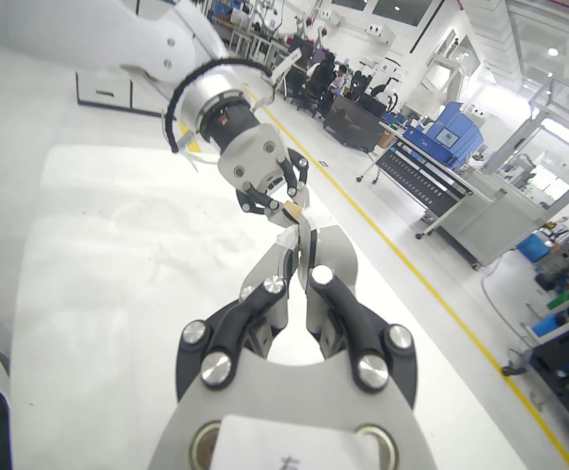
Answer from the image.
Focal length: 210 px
Q1. Need depth of the spot at 423,257 from the camera.
A1. 2.13 metres

Q2. Give the 3D distance separating the spot at 466,277 and the spot at 299,121.
A2. 3.64 metres

Q3. Camera-to-spot at 428,243 range?
A3. 2.42 metres

Q4. So how far away from us is the spot at 466,277 in this picture?
A4. 2.21 metres

Q5. Which is the far one, the spot at 430,318 or the spot at 406,220?
A5. the spot at 406,220

Q6. Measure the spot at 423,257 to the spot at 428,243, straight line.
A6. 0.40 metres

Q7. Guess how far the spot at 299,121 is from the lens.
A7. 4.12 metres

Q8. Find the depth of the spot at 120,374.
A8. 0.21 metres

